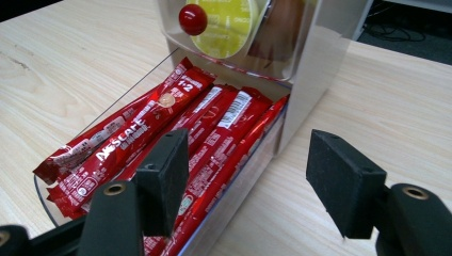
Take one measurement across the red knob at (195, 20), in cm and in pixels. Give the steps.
True span ≈ 1.6 cm
Edge pixels: (179, 20), (207, 20)
Span in pixels = 207 − 179 = 28 px
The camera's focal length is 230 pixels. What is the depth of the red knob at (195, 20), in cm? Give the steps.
Distance = focal length × true span ÷ span in pixels = 230 × 1.6 ÷ 28 = 13.1 cm
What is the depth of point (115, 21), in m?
0.440
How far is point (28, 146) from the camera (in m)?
0.253
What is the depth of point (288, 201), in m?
0.206
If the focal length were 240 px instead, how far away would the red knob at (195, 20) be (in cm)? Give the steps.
Distance = focal length × true span ÷ span in pixels = 240 × 1.6 ÷ 28 = 13.7 cm
